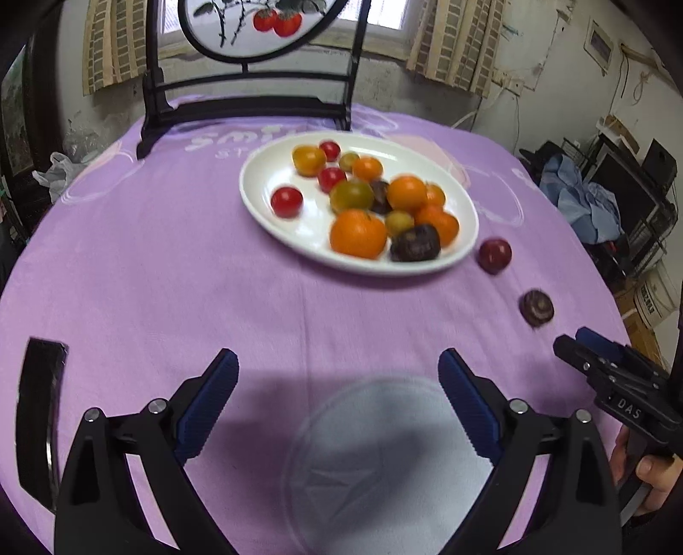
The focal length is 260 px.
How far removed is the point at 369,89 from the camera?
835mm

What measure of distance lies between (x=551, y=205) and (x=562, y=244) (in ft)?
0.474

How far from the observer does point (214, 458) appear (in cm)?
12.0

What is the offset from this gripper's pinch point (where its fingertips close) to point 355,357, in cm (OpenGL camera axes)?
(1.3, -1.9, -4.6)

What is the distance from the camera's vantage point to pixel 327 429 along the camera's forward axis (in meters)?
0.145

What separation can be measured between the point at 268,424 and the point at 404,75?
3.740 feet

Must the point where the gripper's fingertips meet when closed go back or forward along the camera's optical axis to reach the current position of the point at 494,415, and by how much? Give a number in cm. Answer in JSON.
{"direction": "back", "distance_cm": 6.6}

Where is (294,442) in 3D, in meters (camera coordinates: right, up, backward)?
(-0.026, -0.099, -0.137)

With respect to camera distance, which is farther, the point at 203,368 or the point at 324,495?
the point at 203,368

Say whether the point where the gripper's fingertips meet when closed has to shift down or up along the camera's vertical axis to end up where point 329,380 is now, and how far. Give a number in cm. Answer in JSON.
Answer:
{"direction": "down", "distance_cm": 3.1}

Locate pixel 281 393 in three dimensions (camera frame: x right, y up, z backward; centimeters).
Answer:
(-3.6, -7.2, -15.4)

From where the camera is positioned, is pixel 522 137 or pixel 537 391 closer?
pixel 537 391

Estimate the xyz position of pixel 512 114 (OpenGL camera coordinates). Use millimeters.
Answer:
(829, 790, -843)

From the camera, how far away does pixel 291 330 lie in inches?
7.16

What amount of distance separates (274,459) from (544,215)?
0.516 metres

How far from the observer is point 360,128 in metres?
0.418

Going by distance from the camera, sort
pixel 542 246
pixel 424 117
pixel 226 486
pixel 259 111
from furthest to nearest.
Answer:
pixel 424 117 → pixel 259 111 → pixel 542 246 → pixel 226 486

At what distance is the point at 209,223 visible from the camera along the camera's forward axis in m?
0.231

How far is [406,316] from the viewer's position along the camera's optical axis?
0.204 meters

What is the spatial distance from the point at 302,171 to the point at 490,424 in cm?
29.0

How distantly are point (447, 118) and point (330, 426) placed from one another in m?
1.218

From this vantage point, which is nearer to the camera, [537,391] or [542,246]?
[537,391]

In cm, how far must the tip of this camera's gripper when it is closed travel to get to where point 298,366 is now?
5.0

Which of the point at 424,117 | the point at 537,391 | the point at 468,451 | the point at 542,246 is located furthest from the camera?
the point at 424,117

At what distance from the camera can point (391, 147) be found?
13.12 inches

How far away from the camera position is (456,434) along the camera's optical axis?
149mm

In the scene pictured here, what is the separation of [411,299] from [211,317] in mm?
160
